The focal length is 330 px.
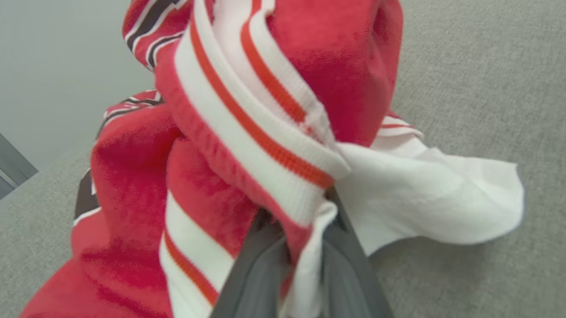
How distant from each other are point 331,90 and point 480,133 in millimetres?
117

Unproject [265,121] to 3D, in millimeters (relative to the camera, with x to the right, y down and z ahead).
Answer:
(-4, -9, 82)

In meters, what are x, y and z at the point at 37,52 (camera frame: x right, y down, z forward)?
(-0.369, -0.161, 0.495)

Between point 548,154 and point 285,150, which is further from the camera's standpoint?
point 548,154

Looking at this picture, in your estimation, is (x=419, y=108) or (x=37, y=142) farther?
(x=37, y=142)

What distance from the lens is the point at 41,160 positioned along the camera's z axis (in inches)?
21.06

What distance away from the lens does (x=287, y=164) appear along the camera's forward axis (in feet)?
0.267

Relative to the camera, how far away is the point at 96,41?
1.812 ft

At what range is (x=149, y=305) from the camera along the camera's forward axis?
10.6cm

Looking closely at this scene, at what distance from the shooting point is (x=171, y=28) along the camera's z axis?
0.143 m

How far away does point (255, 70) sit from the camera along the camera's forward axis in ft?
0.280

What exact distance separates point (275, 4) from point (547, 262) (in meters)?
0.131

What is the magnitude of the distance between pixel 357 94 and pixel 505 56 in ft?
0.607

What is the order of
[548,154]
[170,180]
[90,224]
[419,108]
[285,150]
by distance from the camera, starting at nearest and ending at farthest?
1. [285,150]
2. [170,180]
3. [90,224]
4. [548,154]
5. [419,108]

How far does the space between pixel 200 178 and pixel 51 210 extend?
170 mm

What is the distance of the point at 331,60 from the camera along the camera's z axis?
90 millimetres

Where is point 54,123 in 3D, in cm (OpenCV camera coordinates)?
(-37.1, -5.9, 53.7)

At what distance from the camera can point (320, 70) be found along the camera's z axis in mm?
91

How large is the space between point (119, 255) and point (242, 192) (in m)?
0.054

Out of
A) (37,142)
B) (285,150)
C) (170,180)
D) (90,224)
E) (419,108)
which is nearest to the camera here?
(285,150)

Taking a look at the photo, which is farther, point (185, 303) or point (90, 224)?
point (90, 224)

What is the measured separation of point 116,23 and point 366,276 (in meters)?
0.638

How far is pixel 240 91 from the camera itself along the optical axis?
83 mm
